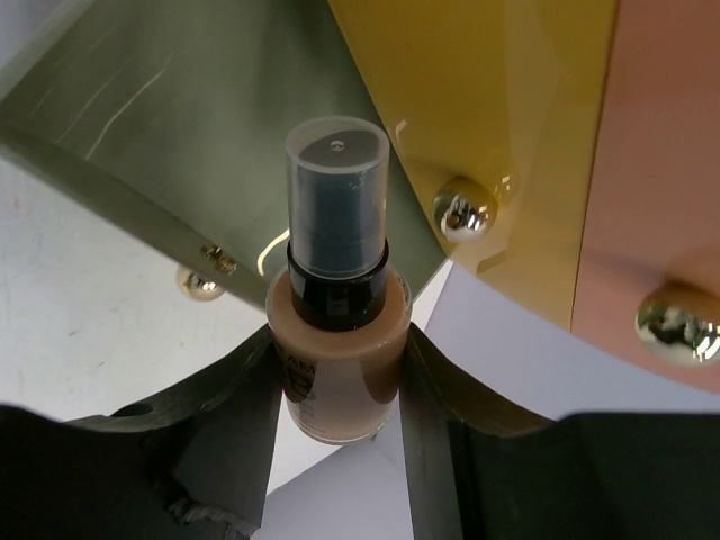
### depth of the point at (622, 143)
9.7cm

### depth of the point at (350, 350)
10.3cm

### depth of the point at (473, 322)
51.3cm

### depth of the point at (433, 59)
11.9cm

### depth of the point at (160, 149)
19.7cm

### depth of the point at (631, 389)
41.0cm

